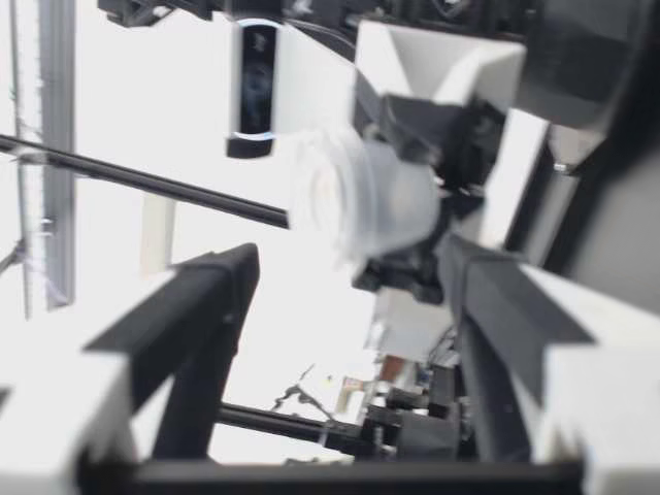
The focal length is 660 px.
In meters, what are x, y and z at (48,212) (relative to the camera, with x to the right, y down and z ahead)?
(-1.736, -0.277, 4.101)

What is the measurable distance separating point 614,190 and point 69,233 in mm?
4065

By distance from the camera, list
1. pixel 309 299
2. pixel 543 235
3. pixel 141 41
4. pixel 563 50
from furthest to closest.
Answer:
pixel 309 299
pixel 141 41
pixel 543 235
pixel 563 50

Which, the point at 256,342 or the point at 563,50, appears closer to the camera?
the point at 563,50

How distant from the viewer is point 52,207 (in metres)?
4.085

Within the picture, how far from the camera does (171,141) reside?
3356 mm

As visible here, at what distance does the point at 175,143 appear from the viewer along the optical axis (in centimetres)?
335.9

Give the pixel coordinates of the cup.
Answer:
[355, 196]

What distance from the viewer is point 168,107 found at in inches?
128.38

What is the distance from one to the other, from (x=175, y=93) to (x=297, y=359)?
228.8 cm

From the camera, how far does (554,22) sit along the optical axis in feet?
1.723

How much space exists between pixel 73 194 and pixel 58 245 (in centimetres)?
39.3

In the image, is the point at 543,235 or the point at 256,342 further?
the point at 256,342

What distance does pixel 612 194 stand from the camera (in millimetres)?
562

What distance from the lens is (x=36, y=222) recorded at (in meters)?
4.117

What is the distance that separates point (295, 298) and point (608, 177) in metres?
3.988

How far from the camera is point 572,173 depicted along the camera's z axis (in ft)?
1.990

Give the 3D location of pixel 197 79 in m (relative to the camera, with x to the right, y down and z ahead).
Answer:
(-0.622, -0.853, 3.158)
